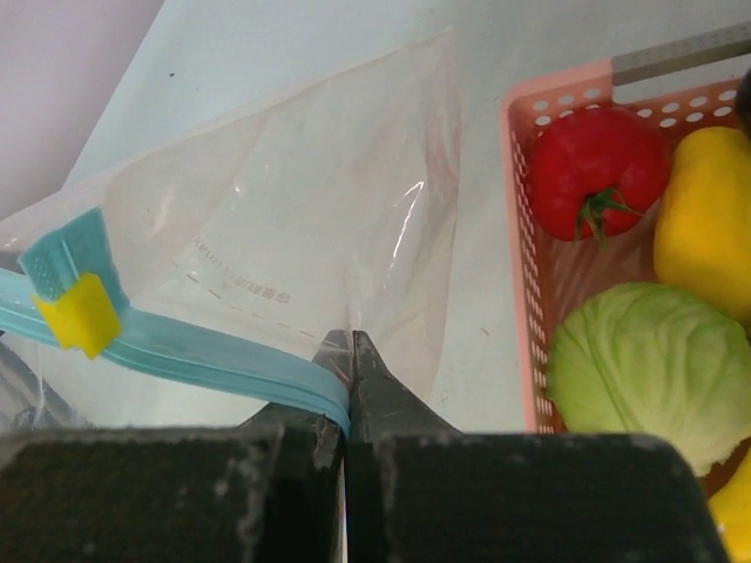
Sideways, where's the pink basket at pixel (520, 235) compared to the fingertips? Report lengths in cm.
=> 9.8cm to the right.
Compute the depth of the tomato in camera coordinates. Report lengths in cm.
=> 28.6cm.
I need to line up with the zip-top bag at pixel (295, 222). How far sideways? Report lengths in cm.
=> 4.8cm to the left.
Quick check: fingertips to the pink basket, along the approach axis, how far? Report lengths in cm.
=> 12.4cm.
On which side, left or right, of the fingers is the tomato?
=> Right.
